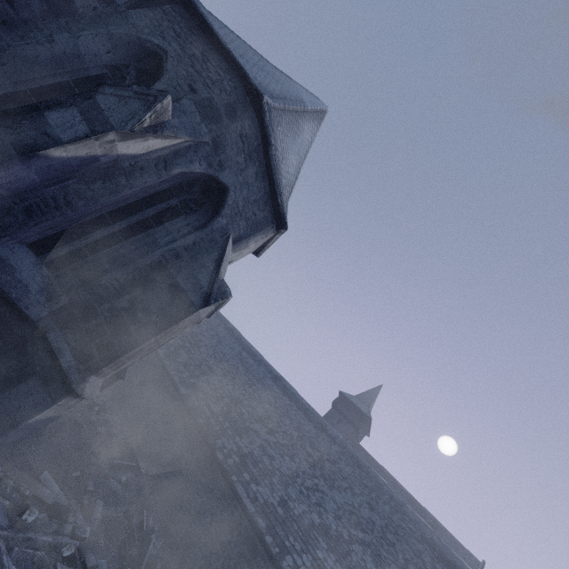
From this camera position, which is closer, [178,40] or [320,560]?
[178,40]

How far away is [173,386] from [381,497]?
12511 millimetres

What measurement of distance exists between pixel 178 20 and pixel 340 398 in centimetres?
3243

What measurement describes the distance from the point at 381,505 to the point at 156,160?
58.6ft

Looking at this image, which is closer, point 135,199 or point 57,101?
point 57,101

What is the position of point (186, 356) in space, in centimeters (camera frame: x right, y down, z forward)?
(-637, 470, 1845)

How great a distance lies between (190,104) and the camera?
4980 mm

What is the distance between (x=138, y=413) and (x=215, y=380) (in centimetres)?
451

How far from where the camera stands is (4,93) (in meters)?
4.52

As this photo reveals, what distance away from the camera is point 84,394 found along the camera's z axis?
4758 mm

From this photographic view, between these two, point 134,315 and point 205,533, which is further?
point 205,533

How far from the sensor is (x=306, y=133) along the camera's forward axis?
27.6ft

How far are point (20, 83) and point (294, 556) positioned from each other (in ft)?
47.9

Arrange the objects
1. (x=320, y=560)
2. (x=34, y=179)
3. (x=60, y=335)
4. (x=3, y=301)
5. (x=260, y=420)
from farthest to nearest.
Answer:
(x=260, y=420), (x=320, y=560), (x=60, y=335), (x=3, y=301), (x=34, y=179)

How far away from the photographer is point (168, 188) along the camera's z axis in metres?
5.71

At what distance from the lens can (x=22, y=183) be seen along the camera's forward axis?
378cm

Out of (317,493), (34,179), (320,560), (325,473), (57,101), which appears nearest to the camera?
(57,101)

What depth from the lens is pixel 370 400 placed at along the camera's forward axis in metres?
32.0

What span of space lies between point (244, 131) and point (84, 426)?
10.4 m

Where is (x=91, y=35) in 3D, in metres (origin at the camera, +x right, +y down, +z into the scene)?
(-3.27, -4.22, 4.81)

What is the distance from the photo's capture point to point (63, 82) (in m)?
4.87

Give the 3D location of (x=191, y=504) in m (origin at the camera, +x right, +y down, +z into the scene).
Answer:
(-3.69, 8.73, 11.29)

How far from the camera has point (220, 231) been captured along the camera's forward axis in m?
6.43
